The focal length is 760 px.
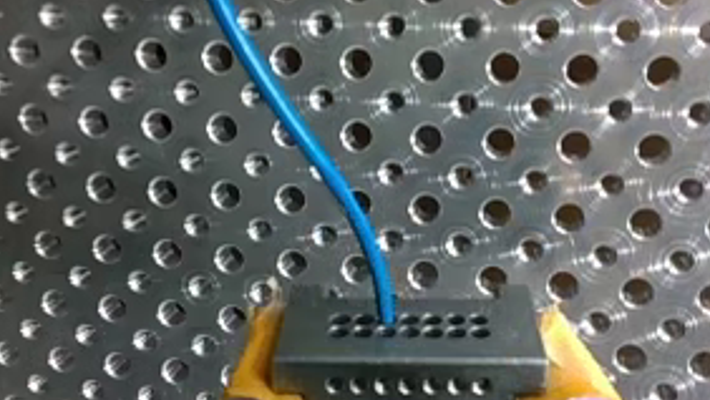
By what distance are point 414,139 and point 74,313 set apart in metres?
0.13

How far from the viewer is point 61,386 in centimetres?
26.0

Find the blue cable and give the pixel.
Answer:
(285,114)

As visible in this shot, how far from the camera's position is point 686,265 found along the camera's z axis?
0.20 metres

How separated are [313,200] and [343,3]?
56 millimetres

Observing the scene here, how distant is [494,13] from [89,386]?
0.18 meters

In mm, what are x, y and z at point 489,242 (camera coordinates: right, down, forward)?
(38, 12, 213)

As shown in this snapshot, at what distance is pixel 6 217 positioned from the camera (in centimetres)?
24.8

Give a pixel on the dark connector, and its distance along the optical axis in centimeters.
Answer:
[411,340], 10.6 centimeters

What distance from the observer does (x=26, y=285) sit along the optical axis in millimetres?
253

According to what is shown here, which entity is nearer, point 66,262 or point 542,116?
point 542,116

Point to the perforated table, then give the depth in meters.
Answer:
[681,157], 0.195 meters

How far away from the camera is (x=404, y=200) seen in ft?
0.71

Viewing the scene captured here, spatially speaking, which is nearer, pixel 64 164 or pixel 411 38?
pixel 411 38

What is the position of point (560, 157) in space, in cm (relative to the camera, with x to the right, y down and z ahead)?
(5.5, -1.2, 20.3)

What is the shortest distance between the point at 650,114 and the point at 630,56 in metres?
0.02

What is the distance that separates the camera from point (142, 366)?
0.821 feet

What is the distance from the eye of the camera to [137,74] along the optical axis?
0.738 ft

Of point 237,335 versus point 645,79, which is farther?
point 237,335

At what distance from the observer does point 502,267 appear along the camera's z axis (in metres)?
0.21
